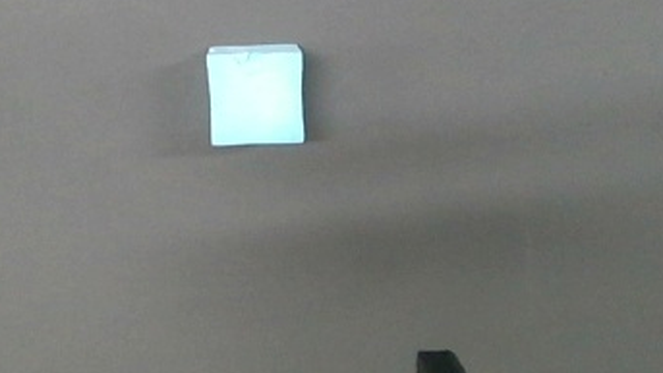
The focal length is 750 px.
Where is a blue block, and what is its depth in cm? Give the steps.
Pixel: (252, 80)
Opposite edges: (254, 45), (257, 143)
Apparent size = √((257 - 254)² + (143 - 45)²) = 98 px
Physical size ≈ 6.5 cm
Distance = focal length · physical size / apparent size = 750 · 6.5 / 98 = 49.7 cm
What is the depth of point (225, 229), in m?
0.559
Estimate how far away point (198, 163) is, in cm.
55.0
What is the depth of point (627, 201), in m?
0.552
